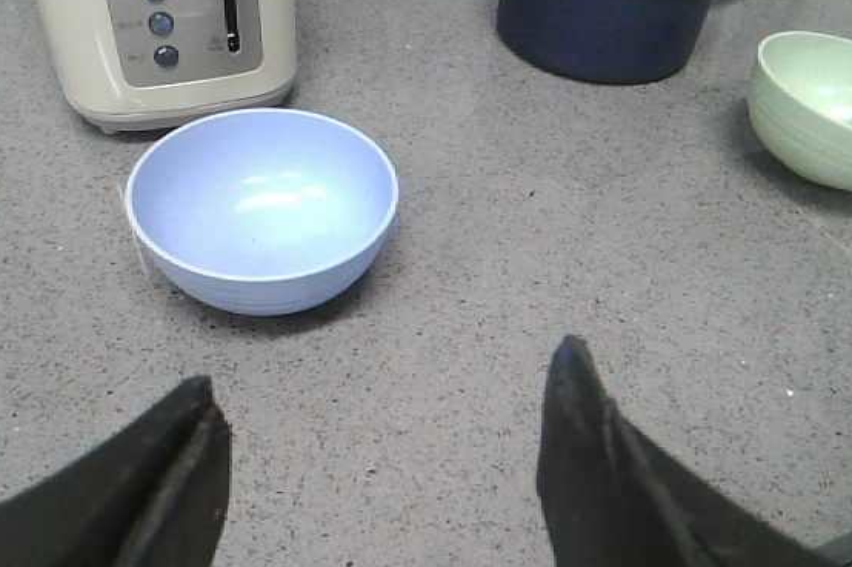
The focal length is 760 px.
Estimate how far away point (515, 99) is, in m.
0.548
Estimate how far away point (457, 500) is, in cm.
32.7
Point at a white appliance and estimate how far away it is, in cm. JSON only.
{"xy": [169, 23], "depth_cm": 43.2}
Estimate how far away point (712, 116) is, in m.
0.548
